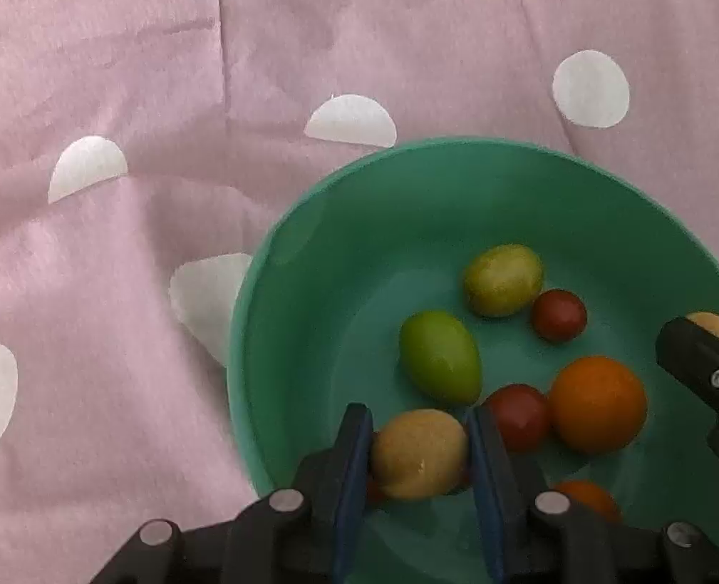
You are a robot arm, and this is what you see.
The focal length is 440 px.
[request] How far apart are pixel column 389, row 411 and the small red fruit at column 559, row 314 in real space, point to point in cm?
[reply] That's roughly 9.6 cm.
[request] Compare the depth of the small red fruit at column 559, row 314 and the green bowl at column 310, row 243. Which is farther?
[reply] the small red fruit
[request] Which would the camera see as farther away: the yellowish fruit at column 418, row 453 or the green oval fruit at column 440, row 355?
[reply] It would be the green oval fruit.
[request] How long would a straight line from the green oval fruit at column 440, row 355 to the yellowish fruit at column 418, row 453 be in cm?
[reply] 7.4 cm or so.
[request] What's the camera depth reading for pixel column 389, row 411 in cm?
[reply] 18.6 cm.
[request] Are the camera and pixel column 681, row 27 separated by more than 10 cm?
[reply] Yes
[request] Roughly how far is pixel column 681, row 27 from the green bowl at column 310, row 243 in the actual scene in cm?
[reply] Straight line: 36.8 cm.
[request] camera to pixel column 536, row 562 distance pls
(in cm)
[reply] Roughly 5.9 cm.
